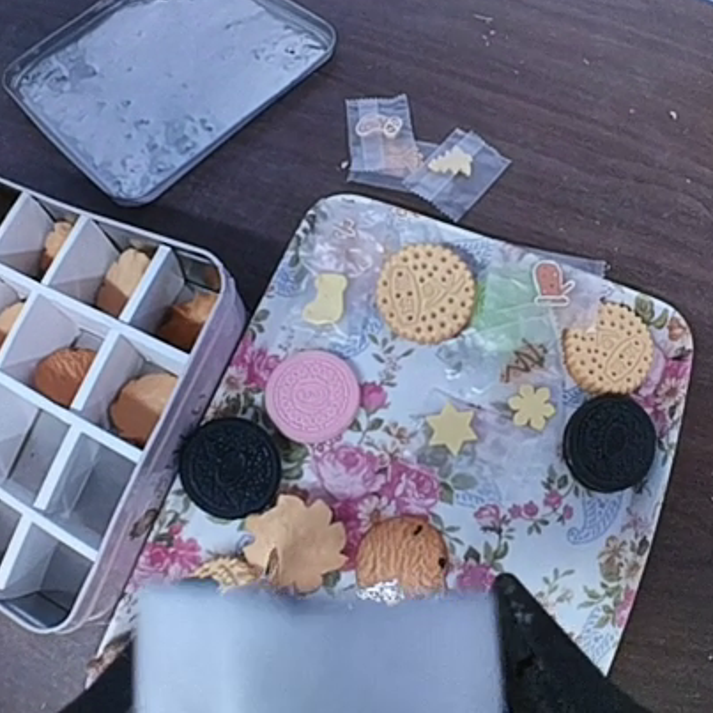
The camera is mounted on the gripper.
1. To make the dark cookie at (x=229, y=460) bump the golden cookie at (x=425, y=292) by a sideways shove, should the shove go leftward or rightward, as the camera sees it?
rightward
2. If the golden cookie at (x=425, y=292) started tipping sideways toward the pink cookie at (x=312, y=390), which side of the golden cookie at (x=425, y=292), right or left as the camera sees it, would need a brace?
left
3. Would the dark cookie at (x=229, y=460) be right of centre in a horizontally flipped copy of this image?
yes
